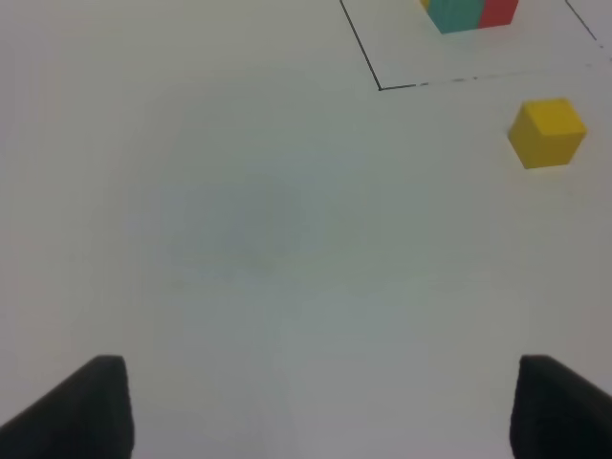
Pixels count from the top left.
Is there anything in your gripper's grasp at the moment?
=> No, nothing
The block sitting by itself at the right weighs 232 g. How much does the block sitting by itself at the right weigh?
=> The block sitting by itself at the right weighs 232 g.
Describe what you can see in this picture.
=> Two dark gripper fingertips are open above a pale surface, with a yellow block lying on its own at the right and more coloured blocks by a black-lined area at the top.
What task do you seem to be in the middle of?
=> I seem to be sorting or gathering small coloured blocks into an area marked with black lines.
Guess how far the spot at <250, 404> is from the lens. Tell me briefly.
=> About 362 millimeters.
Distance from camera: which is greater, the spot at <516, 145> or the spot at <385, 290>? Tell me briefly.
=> I'd go with the spot at <516, 145>.
